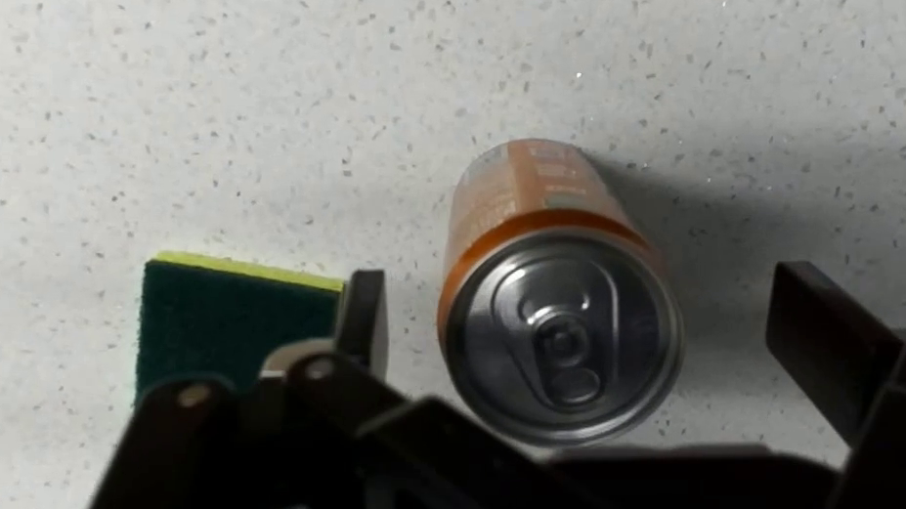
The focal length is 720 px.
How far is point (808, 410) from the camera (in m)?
0.273
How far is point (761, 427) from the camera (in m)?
0.276
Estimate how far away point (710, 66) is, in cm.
24.4
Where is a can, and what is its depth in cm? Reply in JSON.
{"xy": [561, 340], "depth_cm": 16.2}
